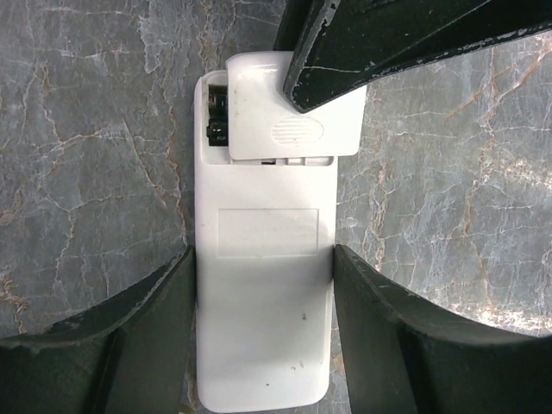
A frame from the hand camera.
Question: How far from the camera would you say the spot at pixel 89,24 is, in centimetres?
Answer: about 13.3 cm

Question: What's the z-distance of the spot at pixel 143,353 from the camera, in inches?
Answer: about 3.1 in

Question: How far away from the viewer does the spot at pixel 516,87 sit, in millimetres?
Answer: about 177 mm

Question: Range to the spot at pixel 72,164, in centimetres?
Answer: about 13.8 cm

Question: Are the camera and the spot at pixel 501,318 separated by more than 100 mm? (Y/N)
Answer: Y

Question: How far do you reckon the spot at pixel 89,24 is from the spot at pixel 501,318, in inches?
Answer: about 9.0 in

